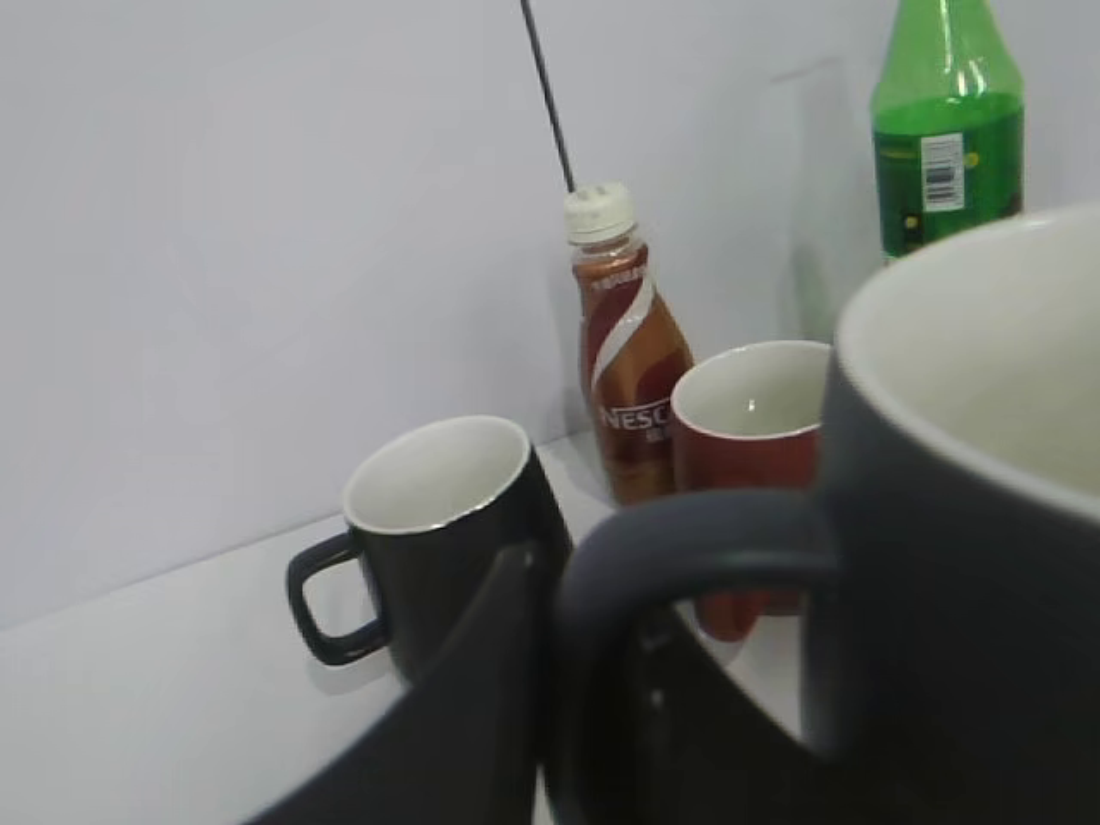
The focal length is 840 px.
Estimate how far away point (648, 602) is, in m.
0.087
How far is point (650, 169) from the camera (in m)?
0.464
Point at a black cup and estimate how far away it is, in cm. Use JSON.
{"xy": [456, 490], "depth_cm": 37.6}
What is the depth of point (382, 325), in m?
0.465
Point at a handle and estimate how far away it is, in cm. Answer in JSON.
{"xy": [334, 550], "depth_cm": 33.5}
